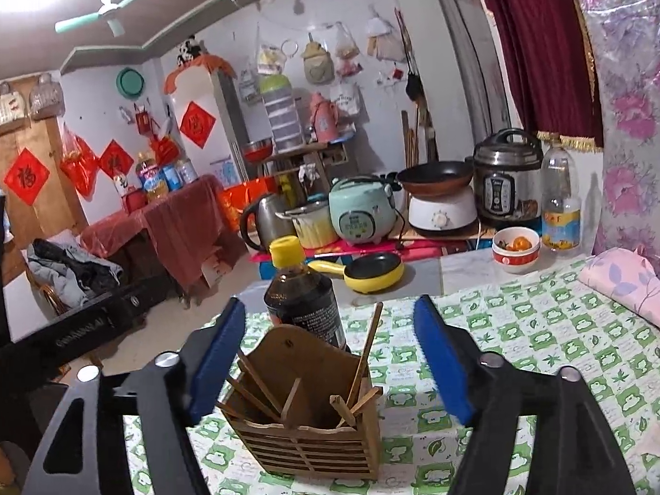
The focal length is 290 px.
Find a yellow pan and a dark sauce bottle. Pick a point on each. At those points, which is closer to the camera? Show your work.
Yellow pan: at (372, 272), depth ≈ 68.3 cm
Dark sauce bottle: at (299, 295), depth ≈ 27.4 cm
Compare the depths: 27.4 < 68.3
Answer: dark sauce bottle
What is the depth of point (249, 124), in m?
2.473
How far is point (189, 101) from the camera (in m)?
2.158
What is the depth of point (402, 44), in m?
1.889
